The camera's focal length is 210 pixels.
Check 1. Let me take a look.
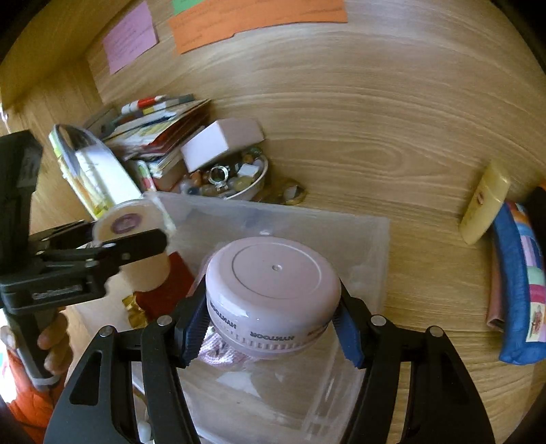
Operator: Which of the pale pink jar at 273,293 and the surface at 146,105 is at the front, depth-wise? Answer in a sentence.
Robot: Of the pale pink jar at 273,293 and the surface at 146,105, the shallower in depth is the pale pink jar at 273,293.
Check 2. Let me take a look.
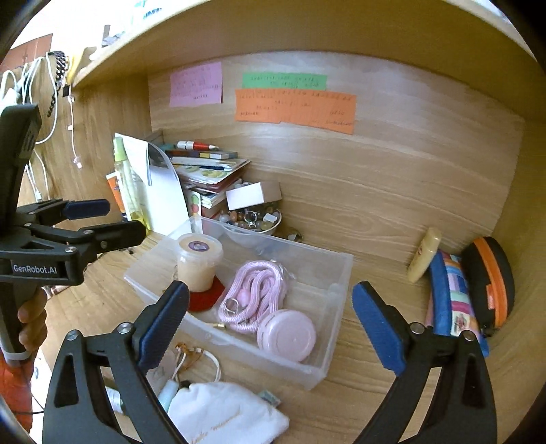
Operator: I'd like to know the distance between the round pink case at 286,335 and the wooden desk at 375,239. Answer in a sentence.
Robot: distance from the round pink case at 286,335 to the wooden desk at 375,239 is roughly 25.4 centimetres
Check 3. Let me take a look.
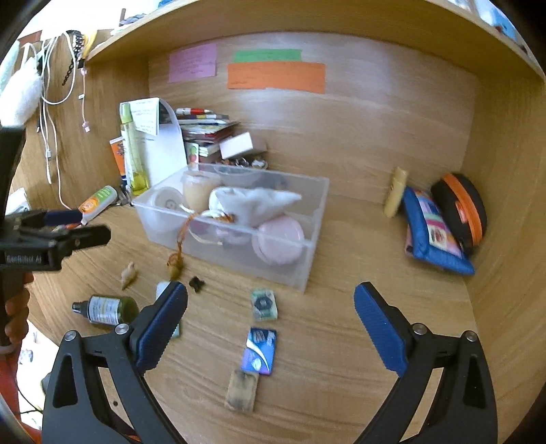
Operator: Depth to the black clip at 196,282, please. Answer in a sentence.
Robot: In camera coordinates, the black clip at 196,282 has a depth of 23.3 centimetres.
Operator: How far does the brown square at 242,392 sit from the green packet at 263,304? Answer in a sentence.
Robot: The segment joining the green packet at 263,304 and the brown square at 242,392 has a length of 9.6 centimetres.
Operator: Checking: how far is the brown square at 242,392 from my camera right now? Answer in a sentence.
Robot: Relative to the camera, the brown square at 242,392 sits at a depth of 13.6 centimetres.
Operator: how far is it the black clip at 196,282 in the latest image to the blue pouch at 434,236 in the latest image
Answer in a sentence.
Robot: The distance separating the black clip at 196,282 in the latest image and the blue pouch at 434,236 in the latest image is roughly 32.4 centimetres.
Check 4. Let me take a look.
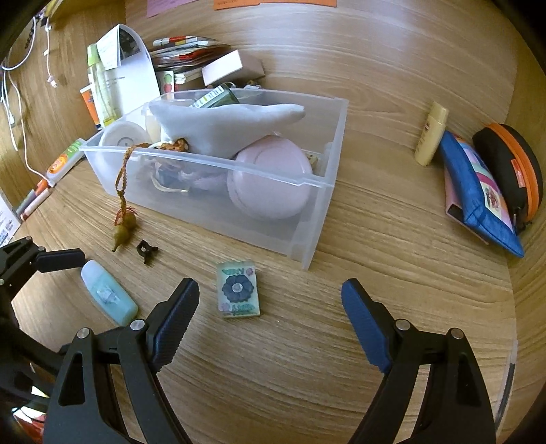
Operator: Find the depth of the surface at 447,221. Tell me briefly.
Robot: The depth of the surface at 447,221 is 18.1 centimetres.
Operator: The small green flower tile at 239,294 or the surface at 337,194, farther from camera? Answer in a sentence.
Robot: For the small green flower tile at 239,294 versus the surface at 337,194, the deeper object is the surface at 337,194.
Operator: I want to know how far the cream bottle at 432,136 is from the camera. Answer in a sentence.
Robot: From the viewpoint of this photo, the cream bottle at 432,136 is 21.0 centimetres away.
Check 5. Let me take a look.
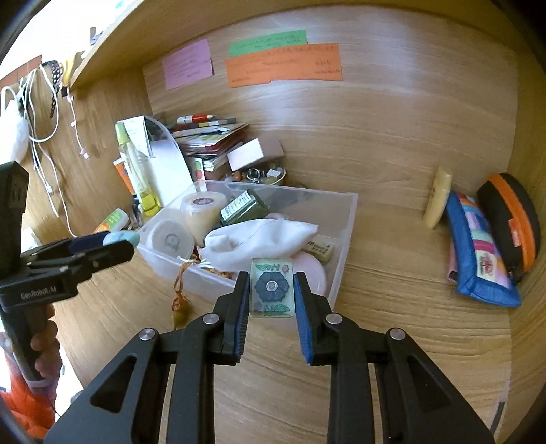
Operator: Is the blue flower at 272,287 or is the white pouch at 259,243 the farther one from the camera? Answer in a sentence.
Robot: In terms of distance to the camera, between the blue flower at 272,287 and the white pouch at 259,243 the larger belongs to the white pouch.
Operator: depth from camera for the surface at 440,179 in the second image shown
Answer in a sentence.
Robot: From the lens, the surface at 440,179 in the second image shown is about 24.9 centimetres away.
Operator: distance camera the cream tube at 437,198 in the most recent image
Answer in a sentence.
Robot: The range from the camera to the cream tube at 437,198 in the most recent image is 24.1 centimetres.
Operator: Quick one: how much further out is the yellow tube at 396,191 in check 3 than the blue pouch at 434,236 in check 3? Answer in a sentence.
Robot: The yellow tube at 396,191 in check 3 is farther from the camera than the blue pouch at 434,236 in check 3 by 10.4 centimetres.
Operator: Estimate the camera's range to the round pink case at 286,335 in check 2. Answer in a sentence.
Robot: The depth of the round pink case at 286,335 in check 2 is 19.2 centimetres.
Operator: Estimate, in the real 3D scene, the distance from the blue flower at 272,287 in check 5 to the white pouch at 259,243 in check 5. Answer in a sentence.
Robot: The distance separating the blue flower at 272,287 in check 5 and the white pouch at 259,243 in check 5 is roughly 5.9 centimetres.
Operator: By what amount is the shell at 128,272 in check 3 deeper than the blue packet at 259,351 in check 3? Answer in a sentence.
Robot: The shell at 128,272 in check 3 is more remote from the camera than the blue packet at 259,351 in check 3 by 5.8 centimetres.
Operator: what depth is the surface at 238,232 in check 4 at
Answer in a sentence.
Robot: The camera sees the surface at 238,232 in check 4 at a depth of 15.6 centimetres.
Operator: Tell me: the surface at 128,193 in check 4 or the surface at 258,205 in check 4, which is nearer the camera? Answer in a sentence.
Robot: Looking at the surface at 128,193 in check 4 and the surface at 258,205 in check 4, what sits nearer the lens is the surface at 258,205 in check 4.
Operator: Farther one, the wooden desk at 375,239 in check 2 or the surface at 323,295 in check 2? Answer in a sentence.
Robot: Seen from the camera, of the wooden desk at 375,239 in check 2 and the surface at 323,295 in check 2 the further one is the wooden desk at 375,239 in check 2.
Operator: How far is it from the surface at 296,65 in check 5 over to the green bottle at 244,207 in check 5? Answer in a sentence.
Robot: The 3D distance between the surface at 296,65 in check 5 and the green bottle at 244,207 in check 5 comes to 24.4 centimetres.
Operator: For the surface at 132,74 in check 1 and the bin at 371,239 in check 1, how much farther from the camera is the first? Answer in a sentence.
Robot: The distance from the camera to the surface at 132,74 in check 1 exceeds that to the bin at 371,239 in check 1 by 8.5 centimetres.
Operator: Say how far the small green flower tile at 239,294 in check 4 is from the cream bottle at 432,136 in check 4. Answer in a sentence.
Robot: In the real scene, the small green flower tile at 239,294 in check 4 and the cream bottle at 432,136 in check 4 are separated by 31.0 centimetres, point to point.
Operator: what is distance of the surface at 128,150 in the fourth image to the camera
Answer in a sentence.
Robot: The surface at 128,150 in the fourth image lies at roughly 12.1 centimetres from the camera.
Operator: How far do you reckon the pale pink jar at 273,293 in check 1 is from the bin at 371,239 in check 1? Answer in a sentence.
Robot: Taking depth into account, the pale pink jar at 273,293 in check 1 and the bin at 371,239 in check 1 are 9.5 centimetres apart.
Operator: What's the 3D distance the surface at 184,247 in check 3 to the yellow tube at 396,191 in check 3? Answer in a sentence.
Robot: Measured in 3D, the distance from the surface at 184,247 in check 3 to the yellow tube at 396,191 in check 3 is 37.1 centimetres.
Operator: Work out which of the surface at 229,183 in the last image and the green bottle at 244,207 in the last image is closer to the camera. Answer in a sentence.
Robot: Looking at the surface at 229,183 in the last image and the green bottle at 244,207 in the last image, what sits nearer the lens is the green bottle at 244,207 in the last image.
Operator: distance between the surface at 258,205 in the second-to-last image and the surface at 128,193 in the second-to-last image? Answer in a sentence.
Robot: Measured point to point, the surface at 258,205 in the second-to-last image and the surface at 128,193 in the second-to-last image are 15.6 centimetres apart.
